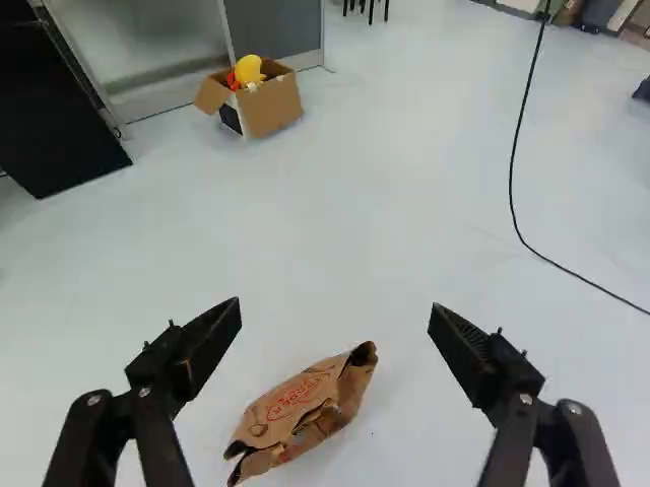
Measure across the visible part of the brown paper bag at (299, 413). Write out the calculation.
Real span ~ 20.0 cm
Endpoints: (282, 384), (318, 444)
Span in pixels = sqrt((318 - 282)**2 + (444 - 384)**2) = 70 px
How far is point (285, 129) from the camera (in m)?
1.77
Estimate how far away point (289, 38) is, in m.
2.03
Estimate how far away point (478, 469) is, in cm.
73.2
